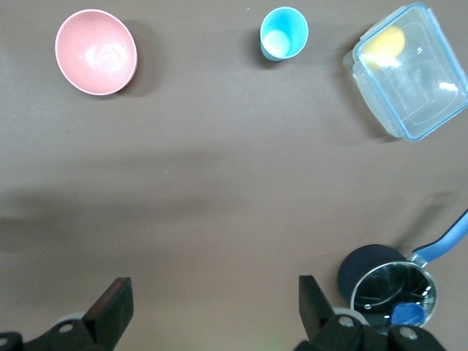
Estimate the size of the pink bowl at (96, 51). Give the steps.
Actual size ≈ 13.3 cm
Edge pixels: (68, 80), (123, 25)
Size in pixels = sqrt((123 - 68)^2 + (80 - 25)^2) = 78 px
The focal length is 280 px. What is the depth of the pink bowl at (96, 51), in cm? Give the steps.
Distance from the camera = focal length * actual size / size in pixels = 280 * 13.3 / 78 = 47.7 cm
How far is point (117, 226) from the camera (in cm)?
58.9
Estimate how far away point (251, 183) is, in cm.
57.7
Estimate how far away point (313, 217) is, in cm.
59.6
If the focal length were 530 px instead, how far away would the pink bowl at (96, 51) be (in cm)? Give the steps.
Distance from the camera = focal length * actual size / size in pixels = 530 * 13.3 / 78 = 90.4 cm
